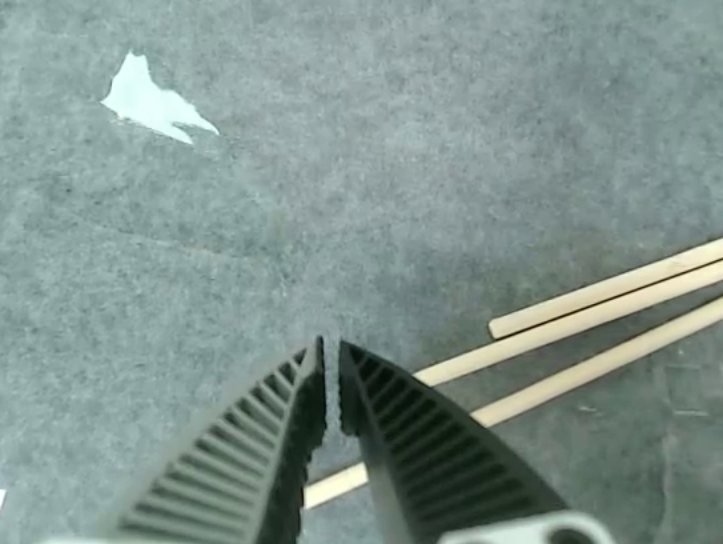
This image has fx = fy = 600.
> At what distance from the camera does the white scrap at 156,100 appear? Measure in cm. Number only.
15.4
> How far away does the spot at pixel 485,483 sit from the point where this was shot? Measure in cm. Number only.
8.5
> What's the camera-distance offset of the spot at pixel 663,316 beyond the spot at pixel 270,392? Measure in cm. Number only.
5.7
